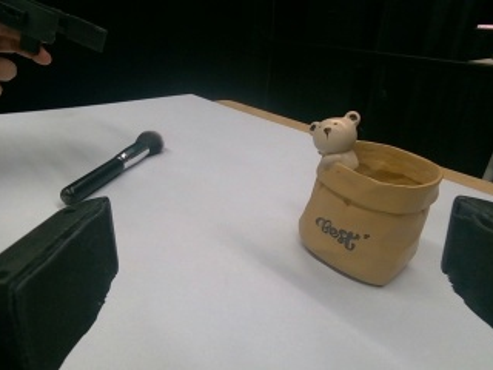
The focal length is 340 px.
**Which side of the brush at column 110, row 174 do I nudge, left or right, so it ends up closer to the middle of the image?**
Left.

**Would pulling the cup at column 368, row 221 toward the brush at column 110, row 174 mean dragging it to the right in the image?**
No.

